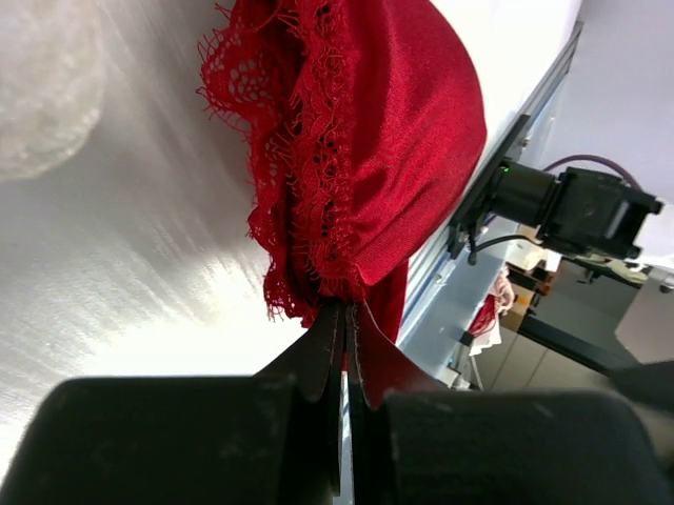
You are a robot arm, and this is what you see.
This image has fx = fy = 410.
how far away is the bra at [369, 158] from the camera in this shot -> 117mm
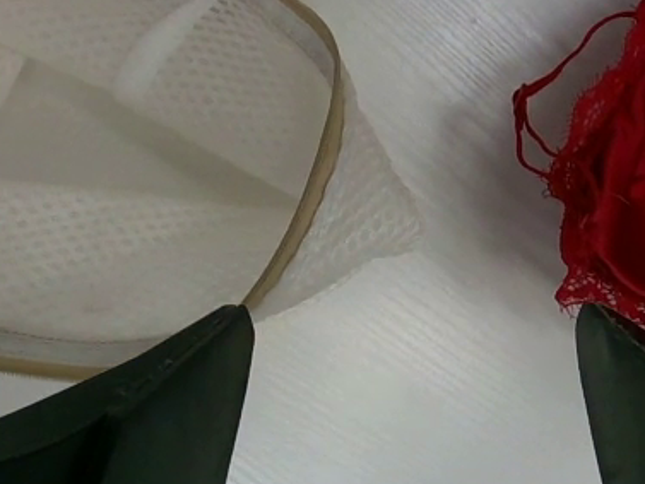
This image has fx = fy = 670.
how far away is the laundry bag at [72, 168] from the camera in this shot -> 224mm
